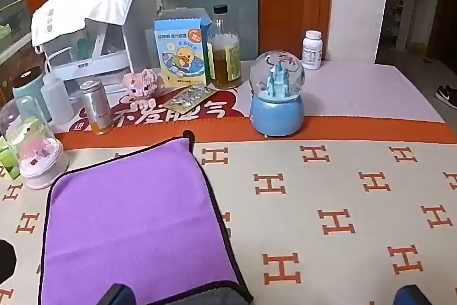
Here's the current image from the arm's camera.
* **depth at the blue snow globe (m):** 0.51
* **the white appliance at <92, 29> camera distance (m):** 0.57
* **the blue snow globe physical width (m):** 0.09
